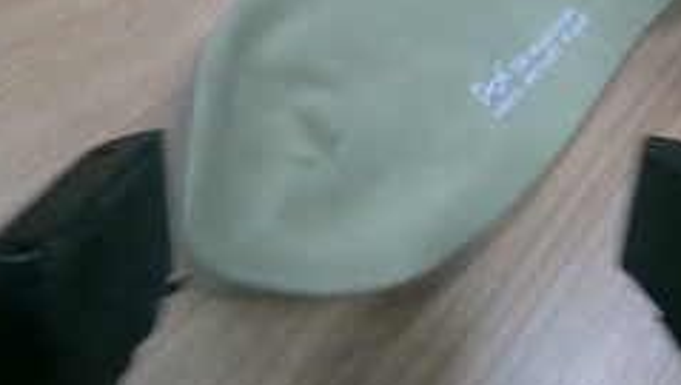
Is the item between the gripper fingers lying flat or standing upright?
Lying flat

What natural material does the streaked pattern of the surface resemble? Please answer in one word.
Wood

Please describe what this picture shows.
A pale green object with a rounded end and white printing lies on a tabletop, with dark gripper fingers visible at the left and right edges.

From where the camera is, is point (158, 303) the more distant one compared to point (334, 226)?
No.

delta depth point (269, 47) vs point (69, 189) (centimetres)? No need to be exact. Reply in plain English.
6 centimeters.

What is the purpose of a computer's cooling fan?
It moves air to carry heat away from the computer's components.

